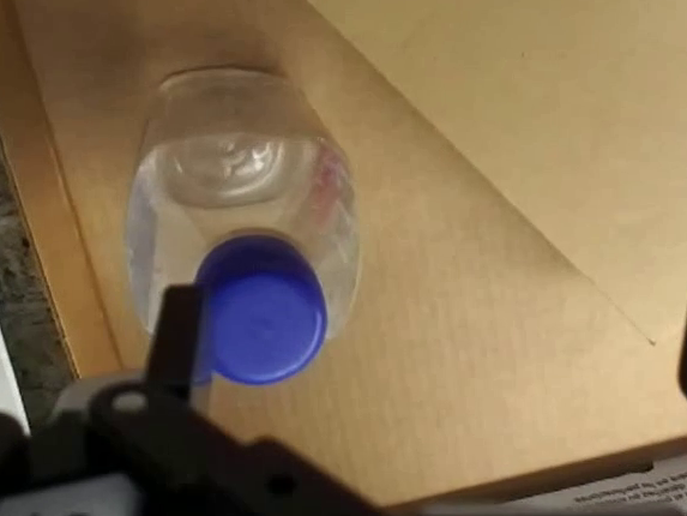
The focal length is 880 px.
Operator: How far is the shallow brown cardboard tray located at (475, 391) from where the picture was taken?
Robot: 41.5 cm
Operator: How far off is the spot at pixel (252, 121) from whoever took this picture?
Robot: 24.0 cm
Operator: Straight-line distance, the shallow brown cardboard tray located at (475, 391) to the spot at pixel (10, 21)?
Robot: 25.7 cm
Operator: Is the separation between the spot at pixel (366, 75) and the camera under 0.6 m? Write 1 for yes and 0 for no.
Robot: 1
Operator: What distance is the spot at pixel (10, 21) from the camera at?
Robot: 32.2 cm
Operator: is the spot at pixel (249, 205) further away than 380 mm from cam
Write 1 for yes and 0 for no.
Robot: 0
